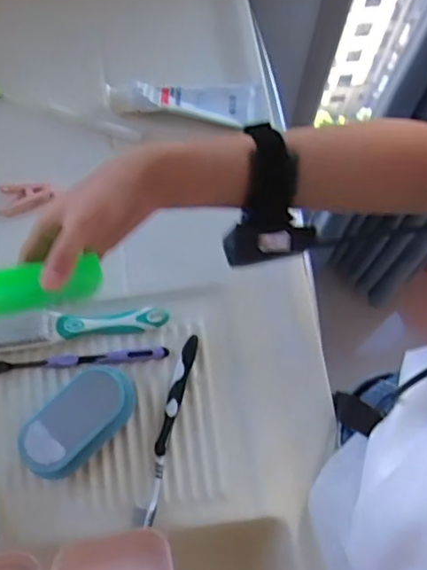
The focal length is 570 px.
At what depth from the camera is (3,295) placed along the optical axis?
0.39 meters

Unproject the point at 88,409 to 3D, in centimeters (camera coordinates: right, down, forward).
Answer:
(-10.8, 11.0, 47.5)

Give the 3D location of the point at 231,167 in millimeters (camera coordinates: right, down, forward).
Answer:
(12, -84, 427)

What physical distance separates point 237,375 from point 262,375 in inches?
0.93

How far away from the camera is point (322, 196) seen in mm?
457

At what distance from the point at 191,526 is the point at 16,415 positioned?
0.635 ft

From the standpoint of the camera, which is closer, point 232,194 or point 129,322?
point 232,194

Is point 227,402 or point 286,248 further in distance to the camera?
point 227,402

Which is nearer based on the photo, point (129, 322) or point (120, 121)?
point (129, 322)

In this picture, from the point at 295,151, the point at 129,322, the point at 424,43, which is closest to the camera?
the point at 295,151

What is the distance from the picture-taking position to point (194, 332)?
0.55m

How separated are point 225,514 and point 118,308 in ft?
0.71

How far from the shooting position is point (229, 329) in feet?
1.81

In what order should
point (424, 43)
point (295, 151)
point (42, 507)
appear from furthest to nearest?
point (424, 43) → point (42, 507) → point (295, 151)

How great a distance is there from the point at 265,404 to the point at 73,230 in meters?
0.25

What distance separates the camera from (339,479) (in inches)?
17.19

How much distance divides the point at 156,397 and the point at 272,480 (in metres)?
0.13

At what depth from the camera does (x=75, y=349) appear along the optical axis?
0.54 m

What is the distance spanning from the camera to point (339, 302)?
1.43 meters

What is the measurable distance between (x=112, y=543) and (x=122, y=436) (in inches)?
5.05

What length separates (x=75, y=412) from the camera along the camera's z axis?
0.47m

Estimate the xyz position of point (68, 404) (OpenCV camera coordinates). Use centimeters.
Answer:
(-12.5, 10.5, 47.4)

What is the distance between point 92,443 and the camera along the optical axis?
1.554 ft
